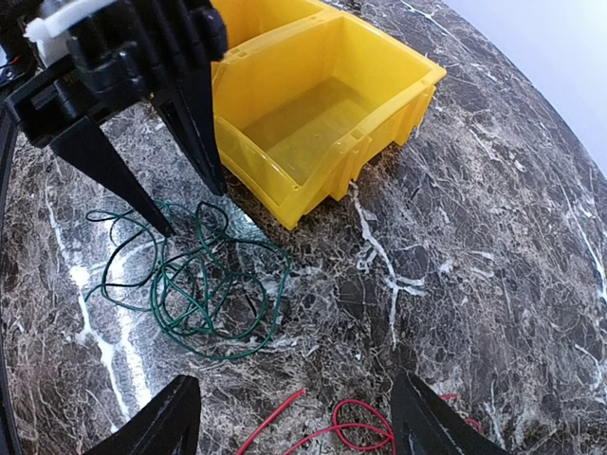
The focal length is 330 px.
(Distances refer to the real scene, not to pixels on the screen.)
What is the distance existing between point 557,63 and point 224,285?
1.778 ft

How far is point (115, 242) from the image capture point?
0.236m

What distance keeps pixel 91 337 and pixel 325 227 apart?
200 millimetres

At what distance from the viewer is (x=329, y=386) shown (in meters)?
0.198

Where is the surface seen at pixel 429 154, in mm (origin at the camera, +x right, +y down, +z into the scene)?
(128, -71, 286)

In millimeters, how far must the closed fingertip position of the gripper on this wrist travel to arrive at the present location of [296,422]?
119

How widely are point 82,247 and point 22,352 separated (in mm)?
107

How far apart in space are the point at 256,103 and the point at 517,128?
1.000 feet

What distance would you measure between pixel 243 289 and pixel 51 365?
0.169 meters

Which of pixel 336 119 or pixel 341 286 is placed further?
pixel 336 119

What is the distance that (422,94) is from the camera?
21.8 centimetres

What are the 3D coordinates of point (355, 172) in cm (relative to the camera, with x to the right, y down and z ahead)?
(4.3, -4.0, 22.6)

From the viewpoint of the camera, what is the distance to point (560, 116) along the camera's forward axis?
345mm

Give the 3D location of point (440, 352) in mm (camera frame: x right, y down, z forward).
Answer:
(106, 90, 209)

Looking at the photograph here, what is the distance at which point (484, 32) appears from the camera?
0.439m

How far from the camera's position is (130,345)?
202mm

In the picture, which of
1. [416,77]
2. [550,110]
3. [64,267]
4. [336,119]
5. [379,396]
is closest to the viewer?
[379,396]

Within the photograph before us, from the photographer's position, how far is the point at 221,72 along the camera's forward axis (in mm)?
218

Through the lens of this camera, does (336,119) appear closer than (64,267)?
No

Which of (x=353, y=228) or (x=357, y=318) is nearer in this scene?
(x=357, y=318)

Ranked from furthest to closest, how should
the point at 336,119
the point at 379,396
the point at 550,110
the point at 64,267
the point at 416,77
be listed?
the point at 550,110 → the point at 336,119 → the point at 416,77 → the point at 64,267 → the point at 379,396

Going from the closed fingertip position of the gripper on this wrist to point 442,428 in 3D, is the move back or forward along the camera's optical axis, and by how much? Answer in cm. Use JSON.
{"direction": "back", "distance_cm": 3.2}

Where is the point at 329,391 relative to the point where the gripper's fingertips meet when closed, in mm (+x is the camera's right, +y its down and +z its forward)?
(23, 56, 103)

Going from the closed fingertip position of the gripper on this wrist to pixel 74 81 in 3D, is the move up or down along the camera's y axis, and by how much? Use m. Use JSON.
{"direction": "up", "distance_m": 0.112}

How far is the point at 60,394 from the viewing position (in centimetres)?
17.9

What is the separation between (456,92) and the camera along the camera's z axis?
1.092ft

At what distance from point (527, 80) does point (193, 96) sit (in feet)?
1.603
